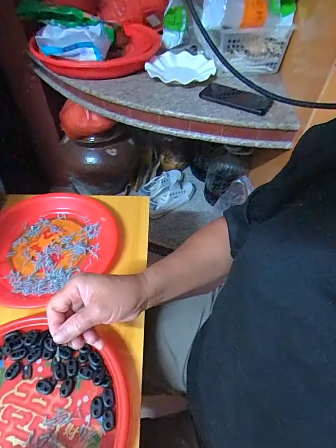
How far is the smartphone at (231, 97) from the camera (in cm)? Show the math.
Opposite edges: (203, 89), (270, 108)
Physical span across the line of sight ≈ 16.9 cm
Apparent span = √((270 − 203)² + (108 − 89)²) = 70 px
Focal length ≈ 280 px
Distance = focal length × physical span / apparent span = 280 × 16.9 / 70 = 67.6 cm
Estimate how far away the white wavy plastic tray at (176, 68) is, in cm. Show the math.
Opposite edges: (144, 68), (216, 68)
Physical span across the line of sight ≈ 19.5 cm
Apparent span = 216 − 144 = 72 px
Distance = focal length × physical span / apparent span = 280 × 19.5 / 72 = 75.8 cm
